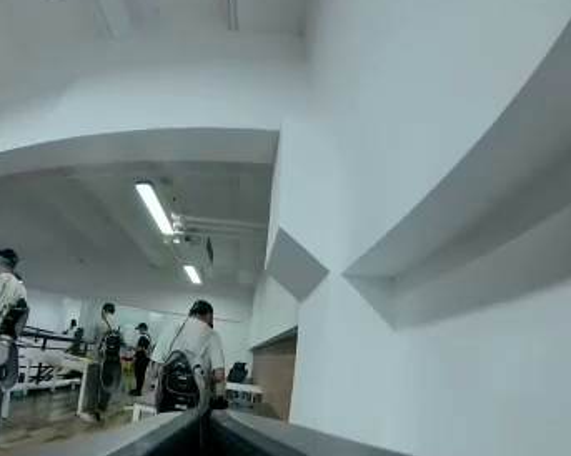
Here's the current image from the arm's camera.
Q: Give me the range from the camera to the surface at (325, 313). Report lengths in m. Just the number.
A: 0.746
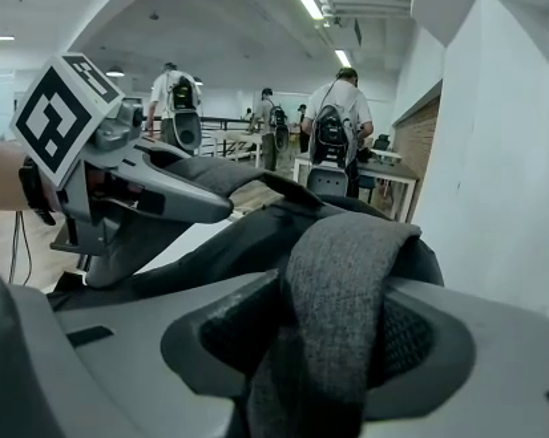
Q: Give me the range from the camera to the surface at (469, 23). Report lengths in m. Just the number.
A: 0.218
